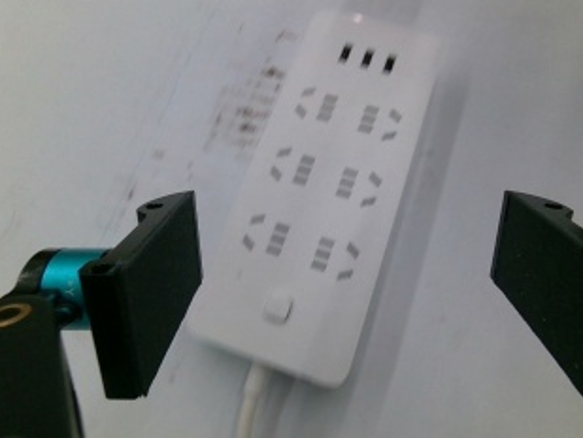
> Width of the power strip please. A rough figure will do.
Around 8 centimetres.
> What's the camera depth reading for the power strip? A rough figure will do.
Around 23 centimetres.
